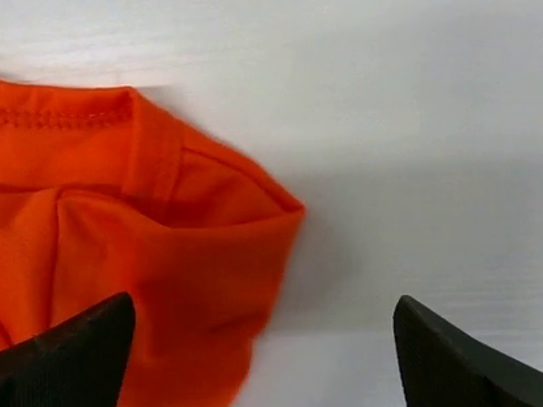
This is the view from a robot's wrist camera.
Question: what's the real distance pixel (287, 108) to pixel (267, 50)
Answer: 19 mm

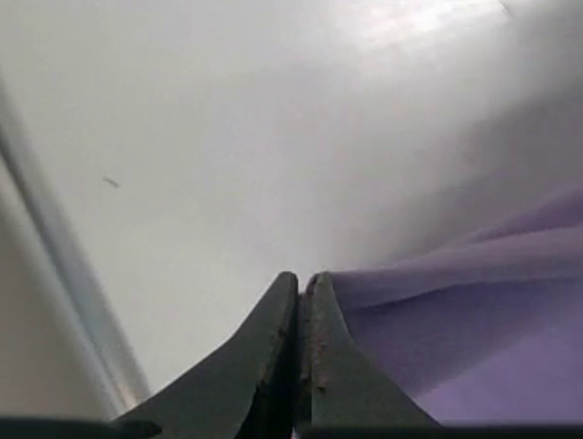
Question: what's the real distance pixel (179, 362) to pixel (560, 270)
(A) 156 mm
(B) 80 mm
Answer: (A) 156 mm

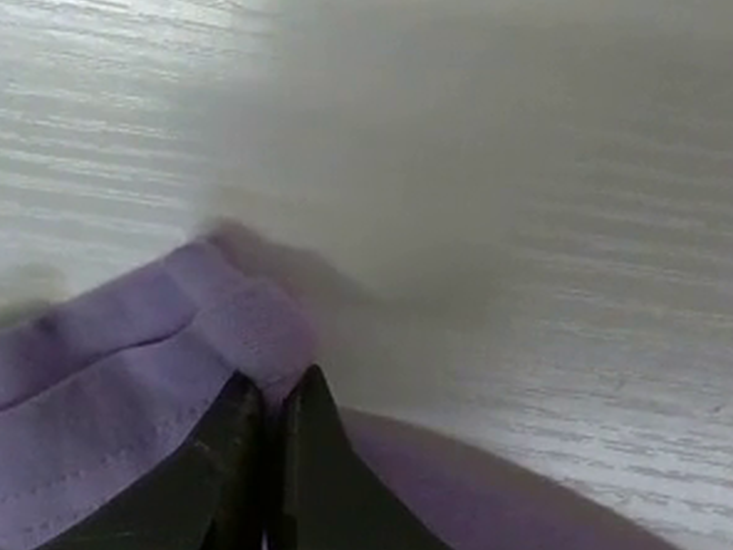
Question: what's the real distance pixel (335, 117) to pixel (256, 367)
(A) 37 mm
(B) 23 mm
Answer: (A) 37 mm

